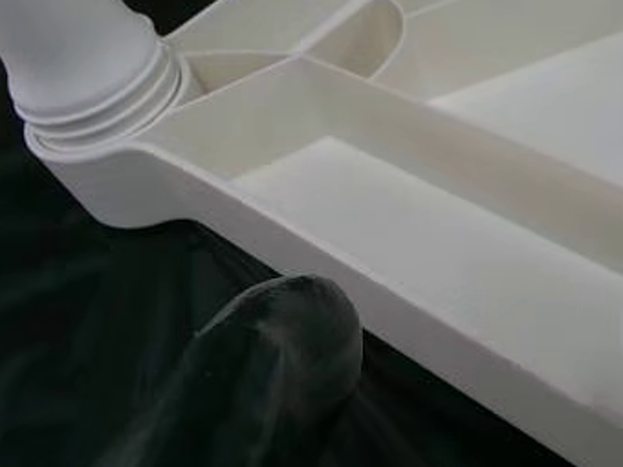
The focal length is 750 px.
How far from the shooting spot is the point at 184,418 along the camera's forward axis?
0.219 feet

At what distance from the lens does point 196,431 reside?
65 mm

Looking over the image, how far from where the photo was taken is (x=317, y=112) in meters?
0.21

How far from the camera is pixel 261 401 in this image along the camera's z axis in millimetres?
68

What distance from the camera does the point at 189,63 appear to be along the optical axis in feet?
0.72

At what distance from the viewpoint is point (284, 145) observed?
0.21 meters

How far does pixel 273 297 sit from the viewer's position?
90 mm

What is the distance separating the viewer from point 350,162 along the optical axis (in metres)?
0.20
